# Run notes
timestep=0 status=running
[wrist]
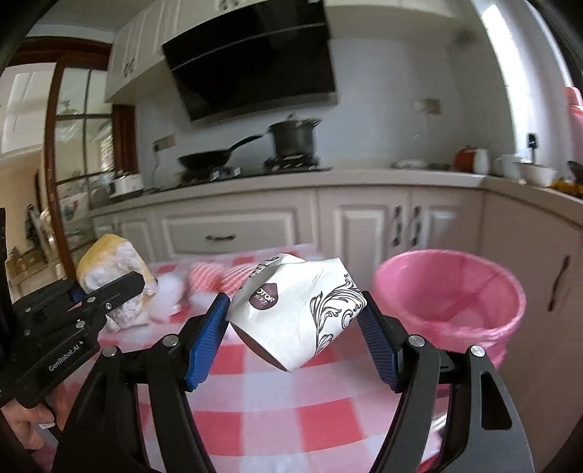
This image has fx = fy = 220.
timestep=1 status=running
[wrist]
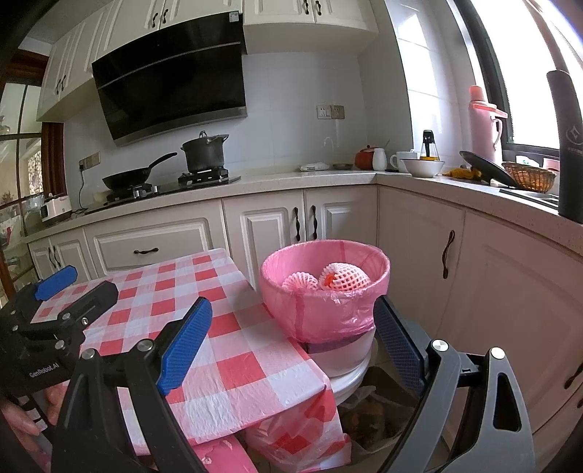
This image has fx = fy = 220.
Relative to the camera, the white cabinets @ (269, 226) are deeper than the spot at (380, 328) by 72.4 centimeters.
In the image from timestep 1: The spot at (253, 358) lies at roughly 28.6 centimeters from the camera.
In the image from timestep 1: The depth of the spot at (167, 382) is 6.4 centimeters.
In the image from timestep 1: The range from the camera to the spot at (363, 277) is 38.6 centimeters.
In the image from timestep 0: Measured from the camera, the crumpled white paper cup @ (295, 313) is 9.0 centimeters away.
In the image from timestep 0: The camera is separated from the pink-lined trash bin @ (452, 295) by 34.1 centimeters.
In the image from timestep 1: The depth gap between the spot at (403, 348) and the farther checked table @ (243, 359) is 20.5 centimeters.
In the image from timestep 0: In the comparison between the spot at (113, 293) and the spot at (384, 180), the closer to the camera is the spot at (113, 293).
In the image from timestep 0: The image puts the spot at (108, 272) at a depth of 11.7 centimeters.
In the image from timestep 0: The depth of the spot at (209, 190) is 75.5 centimeters.
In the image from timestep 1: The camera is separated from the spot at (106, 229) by 73.4 centimeters.
